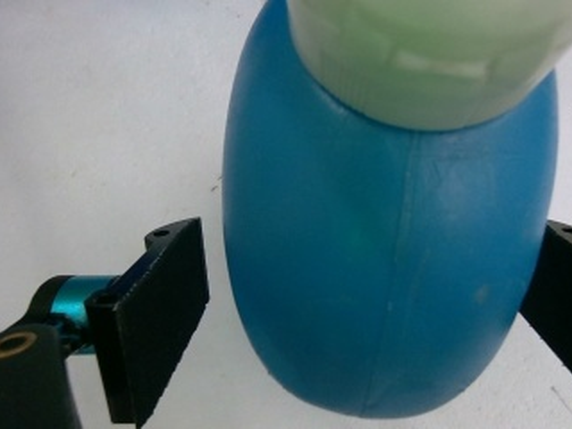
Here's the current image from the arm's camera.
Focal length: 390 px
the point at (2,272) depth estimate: 22.4 cm
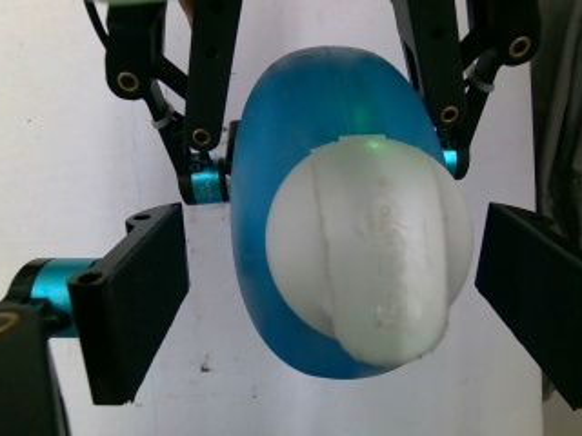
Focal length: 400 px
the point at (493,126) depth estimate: 29.5 cm
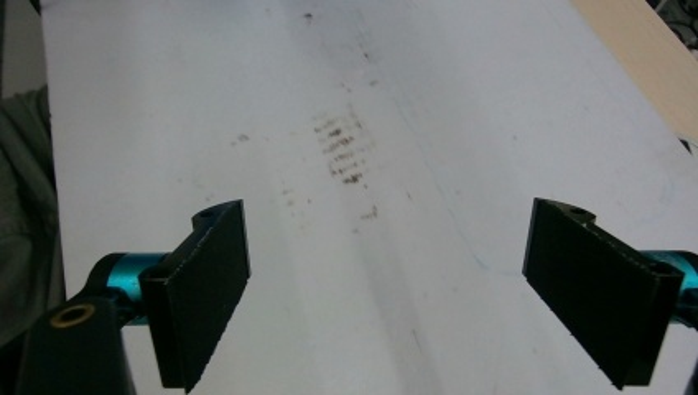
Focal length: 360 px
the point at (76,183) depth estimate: 30.3 cm
